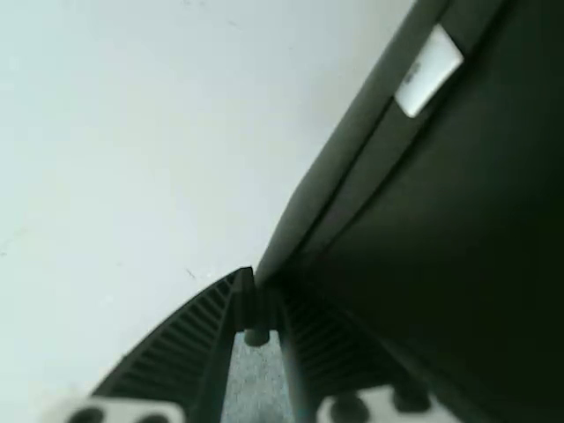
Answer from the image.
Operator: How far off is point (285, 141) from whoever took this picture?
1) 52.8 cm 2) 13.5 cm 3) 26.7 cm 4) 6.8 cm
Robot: 3) 26.7 cm
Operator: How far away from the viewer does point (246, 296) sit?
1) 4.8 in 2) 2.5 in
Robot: 1) 4.8 in
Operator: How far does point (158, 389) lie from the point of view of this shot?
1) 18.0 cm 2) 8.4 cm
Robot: 2) 8.4 cm
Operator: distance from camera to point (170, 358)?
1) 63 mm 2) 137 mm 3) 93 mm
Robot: 3) 93 mm
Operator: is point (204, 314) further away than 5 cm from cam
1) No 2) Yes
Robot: 2) Yes
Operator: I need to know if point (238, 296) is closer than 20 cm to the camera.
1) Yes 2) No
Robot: 1) Yes
